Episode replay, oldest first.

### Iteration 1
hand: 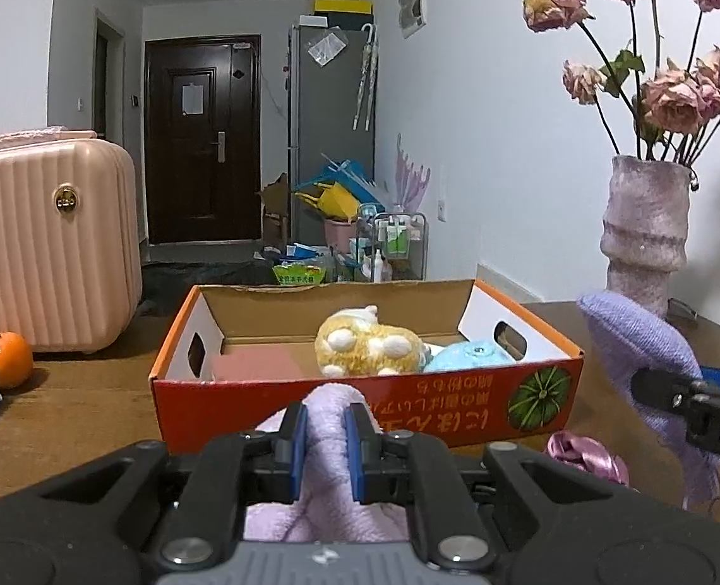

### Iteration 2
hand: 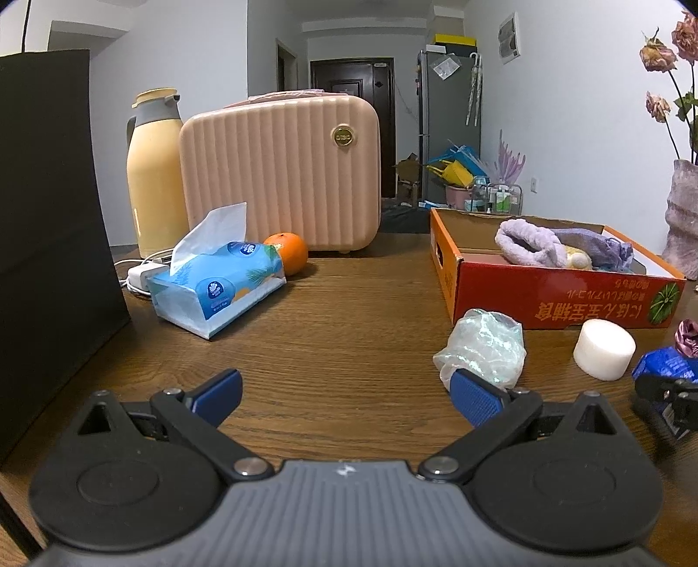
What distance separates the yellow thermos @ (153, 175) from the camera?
The camera is 457 mm from the yellow thermos @ (153, 175).
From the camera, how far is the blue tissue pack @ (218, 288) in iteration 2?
299 mm, roughly.
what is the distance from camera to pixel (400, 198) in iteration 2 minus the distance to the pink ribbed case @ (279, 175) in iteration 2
Pixel (400, 198) in iteration 2 sits 4066 mm further back.
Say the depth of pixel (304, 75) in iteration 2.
That's 3770 mm.
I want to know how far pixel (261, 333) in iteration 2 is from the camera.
Around 313 mm.
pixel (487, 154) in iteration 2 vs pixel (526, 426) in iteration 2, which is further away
Pixel (487, 154) in iteration 2 is further.
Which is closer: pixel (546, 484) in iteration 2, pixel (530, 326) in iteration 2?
Looks like pixel (546, 484) in iteration 2.
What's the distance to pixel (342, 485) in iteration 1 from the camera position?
It's about 116 mm away.
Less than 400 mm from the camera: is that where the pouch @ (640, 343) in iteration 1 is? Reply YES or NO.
YES
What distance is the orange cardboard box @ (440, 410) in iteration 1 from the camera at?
Around 336 mm.
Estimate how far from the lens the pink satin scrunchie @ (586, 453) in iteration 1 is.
262 mm or so.
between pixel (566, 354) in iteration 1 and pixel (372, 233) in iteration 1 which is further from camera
Pixel (372, 233) in iteration 1 is farther.
